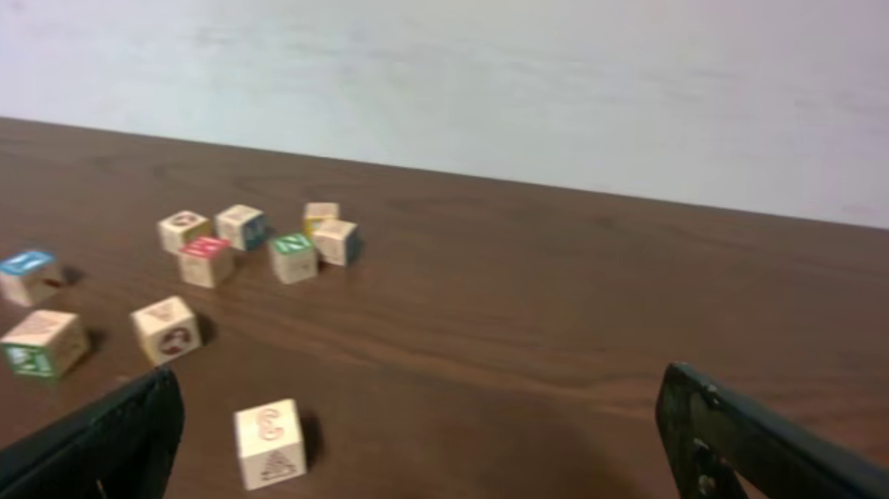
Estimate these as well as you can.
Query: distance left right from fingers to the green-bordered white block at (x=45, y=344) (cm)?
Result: left: 22.8
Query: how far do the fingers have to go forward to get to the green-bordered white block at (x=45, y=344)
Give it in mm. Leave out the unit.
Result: 166
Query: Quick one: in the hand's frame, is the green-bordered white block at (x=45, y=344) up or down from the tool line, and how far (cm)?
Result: down: 11.5
